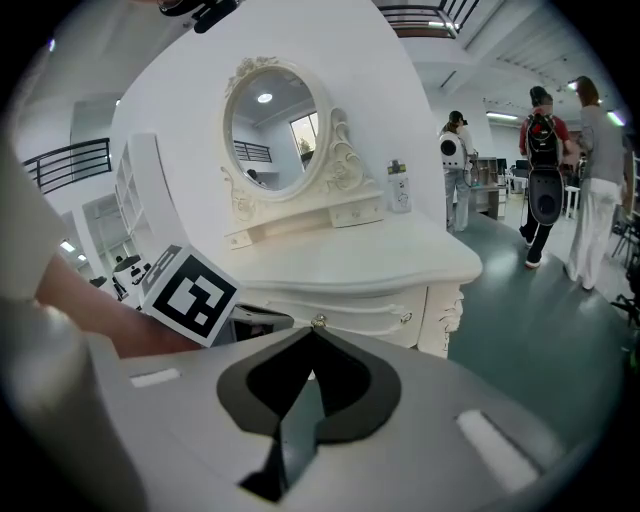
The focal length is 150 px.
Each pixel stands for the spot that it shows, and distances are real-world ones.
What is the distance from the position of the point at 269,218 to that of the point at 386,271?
495 millimetres

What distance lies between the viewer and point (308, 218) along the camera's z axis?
0.605 meters

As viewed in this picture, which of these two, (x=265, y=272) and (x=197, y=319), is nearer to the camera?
(x=197, y=319)

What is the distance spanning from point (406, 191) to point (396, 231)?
7.51 inches

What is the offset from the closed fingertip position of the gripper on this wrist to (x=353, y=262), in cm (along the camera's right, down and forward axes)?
(7.2, -3.9, 17.4)

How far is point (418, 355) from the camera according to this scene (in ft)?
0.192

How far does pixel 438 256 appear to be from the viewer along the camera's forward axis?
0.215 m

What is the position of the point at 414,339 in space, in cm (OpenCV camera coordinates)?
(22.1, 19.6, 28.9)

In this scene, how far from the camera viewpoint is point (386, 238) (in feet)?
1.099

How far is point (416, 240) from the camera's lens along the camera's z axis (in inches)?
11.21

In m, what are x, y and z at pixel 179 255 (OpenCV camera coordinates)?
(-0.107, 0.000, 0.091)

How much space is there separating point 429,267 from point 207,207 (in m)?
1.087

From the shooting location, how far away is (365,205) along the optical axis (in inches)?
17.27

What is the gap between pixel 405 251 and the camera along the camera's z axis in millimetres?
261

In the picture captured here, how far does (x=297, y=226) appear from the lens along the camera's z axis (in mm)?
643

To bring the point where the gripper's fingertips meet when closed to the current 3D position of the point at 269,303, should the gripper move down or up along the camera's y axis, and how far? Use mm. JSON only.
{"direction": "down", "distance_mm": 66}

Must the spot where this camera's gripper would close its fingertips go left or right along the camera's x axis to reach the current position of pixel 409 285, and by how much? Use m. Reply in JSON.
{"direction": "right", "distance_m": 0.142}

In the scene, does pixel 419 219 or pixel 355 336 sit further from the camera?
pixel 419 219

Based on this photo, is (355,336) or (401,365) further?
(355,336)

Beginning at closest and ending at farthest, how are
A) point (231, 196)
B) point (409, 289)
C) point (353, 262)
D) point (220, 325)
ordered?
point (220, 325) < point (409, 289) < point (353, 262) < point (231, 196)

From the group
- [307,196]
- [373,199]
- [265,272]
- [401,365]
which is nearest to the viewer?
[401,365]

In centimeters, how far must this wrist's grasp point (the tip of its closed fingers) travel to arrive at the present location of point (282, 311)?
26.5

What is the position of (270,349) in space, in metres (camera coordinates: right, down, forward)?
(-0.026, 0.050, 0.070)

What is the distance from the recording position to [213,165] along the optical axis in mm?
640

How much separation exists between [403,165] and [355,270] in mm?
406

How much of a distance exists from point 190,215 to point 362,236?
119.1 centimetres

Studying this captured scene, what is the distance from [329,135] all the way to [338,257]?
0.455 metres
